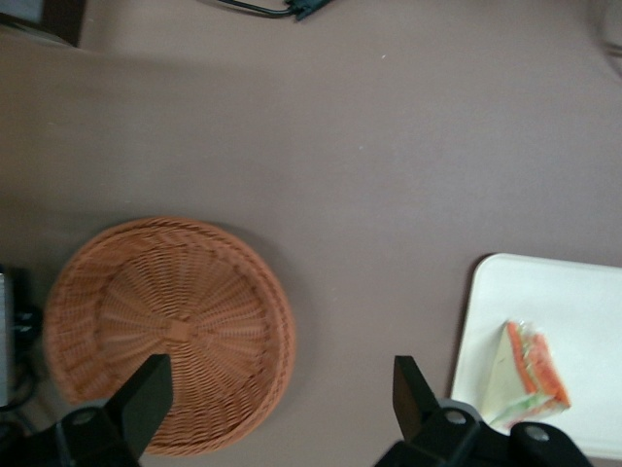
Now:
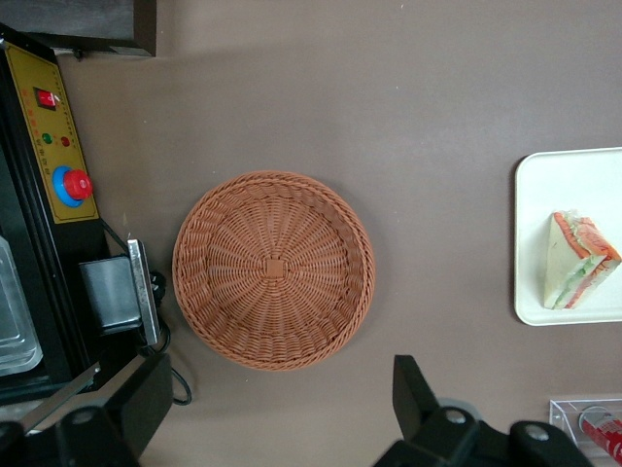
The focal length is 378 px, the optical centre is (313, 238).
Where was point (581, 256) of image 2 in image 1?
[528, 389]
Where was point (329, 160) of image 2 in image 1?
[268, 214]
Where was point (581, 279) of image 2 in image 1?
[523, 412]
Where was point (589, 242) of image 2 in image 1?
[539, 372]
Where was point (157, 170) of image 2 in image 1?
[56, 185]
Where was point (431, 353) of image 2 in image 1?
[345, 452]
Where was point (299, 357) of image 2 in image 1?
[187, 443]
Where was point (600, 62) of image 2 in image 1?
[583, 168]
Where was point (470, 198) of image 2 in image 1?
[421, 289]
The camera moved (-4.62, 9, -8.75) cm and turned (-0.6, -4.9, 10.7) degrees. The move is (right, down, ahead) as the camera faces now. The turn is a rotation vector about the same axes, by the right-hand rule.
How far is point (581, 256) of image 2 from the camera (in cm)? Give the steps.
Same point in image 1: (528, 389)
Lens distortion: small
With the camera's turn undone = (528, 389) rotated by (0.6, 4.9, -10.7) degrees = (598, 345)
Shift in y = 345 - 256 = 89 px
Pixels from centre = 345 - 238 = 107 px
Depth = (focal length * move down - pixels from centre * move ahead) / shift = (378 * 9 - 107 * (-8.75)) / 89 = (3402 - (-936.25)) / 89 = 4338.25 / 89 = 48.7 cm
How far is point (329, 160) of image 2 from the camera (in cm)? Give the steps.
Same point in image 1: (268, 214)
Lens distortion: small
With the camera's turn undone = (268, 214) rotated by (0.6, 4.9, -10.7) degrees = (296, 216)
Shift in y = 216 - 160 = 56 px
Pixels from centre = 216 - 238 = -22 px
Depth = (focal length * move down - pixels from centre * move ahead) / shift = (378 * 9 - (-22) * (-8.75)) / 56 = (3402 - 192.5) / 56 = 3209.5 / 56 = 57.3 cm
